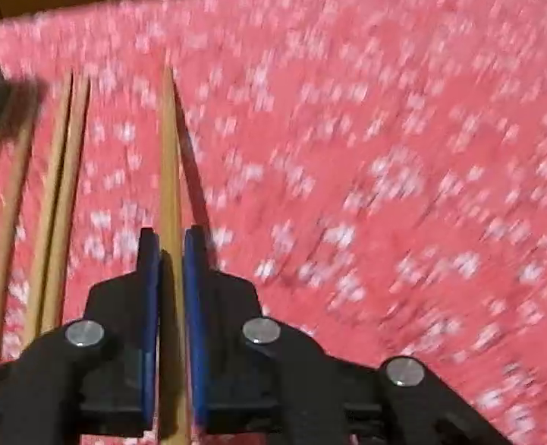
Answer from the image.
Question: closer one? pixel (352, 129) / pixel (197, 240)
Answer: Pixel (197, 240).

Question: Please determine how far apart pixel (197, 240) and pixel (363, 247) are. In centimetres, please.
Answer: Roughly 11.7 cm.

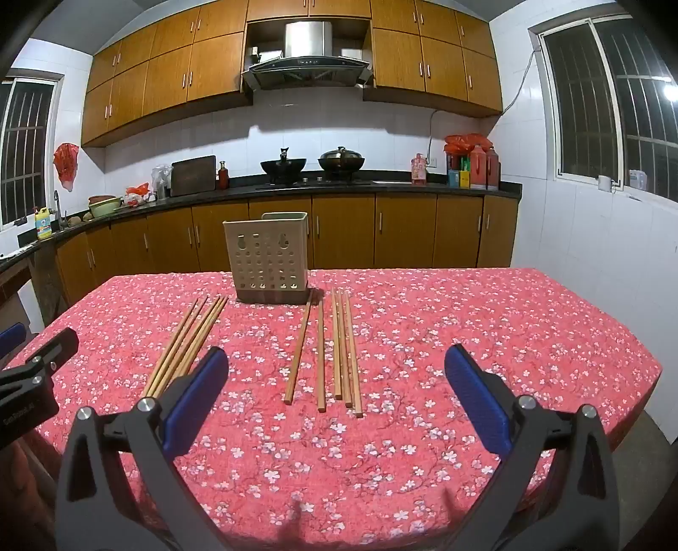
Question: closer one? pixel (508, 91) / pixel (137, 346)
Answer: Pixel (137, 346).

Question: Please determine how far apart pixel (508, 91) and pixel (362, 146) are. In centimetres, please.
Answer: Roughly 138.3 cm.

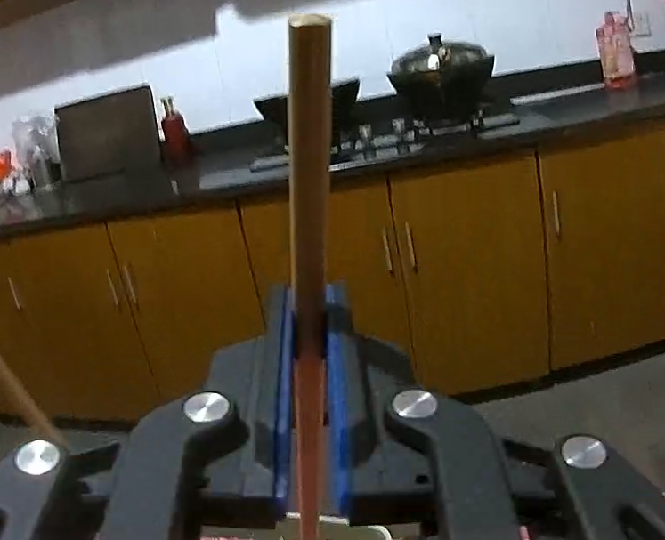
Question: closer one? pixel (514, 266) / pixel (320, 86)
Answer: Pixel (320, 86).

Question: Please determine how far apart pixel (566, 454) and pixel (514, 266) are. In centimetres, please.
Answer: Roughly 137.1 cm.

